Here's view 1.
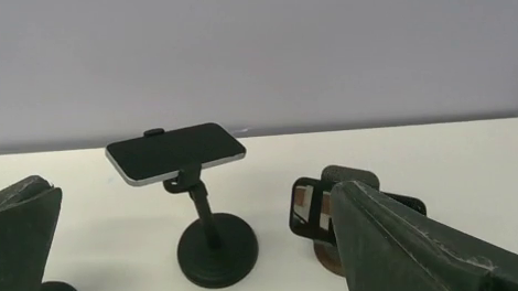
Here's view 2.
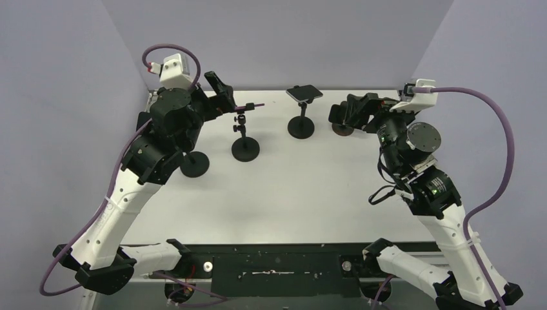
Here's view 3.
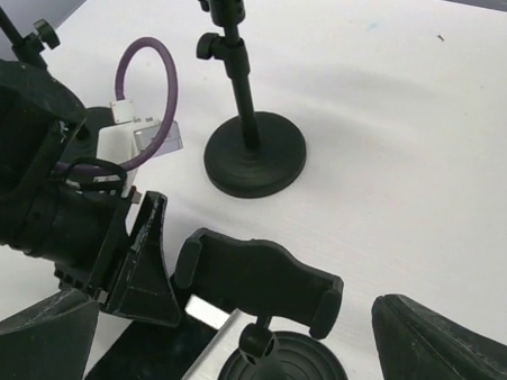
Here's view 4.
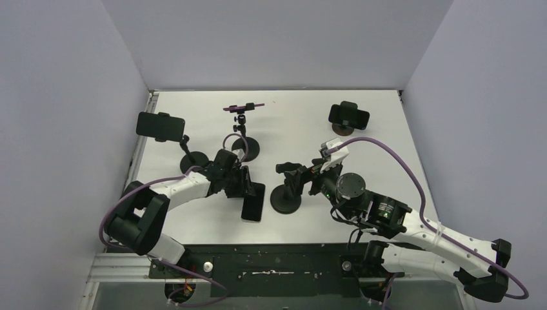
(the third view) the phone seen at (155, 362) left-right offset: left: 0.073 metres
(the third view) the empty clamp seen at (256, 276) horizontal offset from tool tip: right: 0.010 metres
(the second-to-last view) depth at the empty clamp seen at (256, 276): 0.232 metres
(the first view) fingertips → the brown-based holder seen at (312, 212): 0.449 metres
